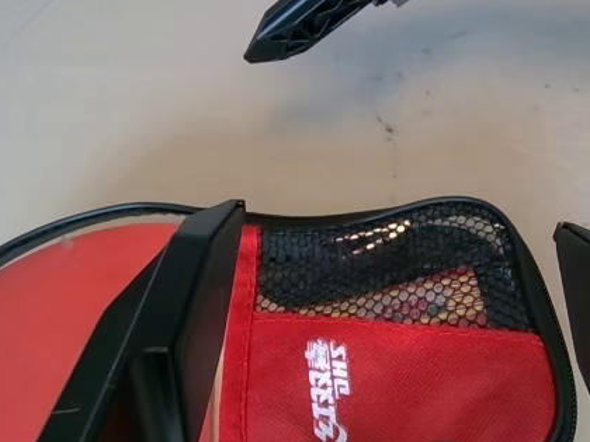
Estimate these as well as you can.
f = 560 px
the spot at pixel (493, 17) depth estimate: 35 cm
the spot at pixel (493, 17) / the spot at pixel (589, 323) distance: 30 cm
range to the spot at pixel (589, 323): 10 cm
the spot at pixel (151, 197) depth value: 32 cm
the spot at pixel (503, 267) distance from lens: 22 cm
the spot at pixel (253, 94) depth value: 35 cm
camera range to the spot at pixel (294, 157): 31 cm
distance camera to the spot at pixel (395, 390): 20 cm
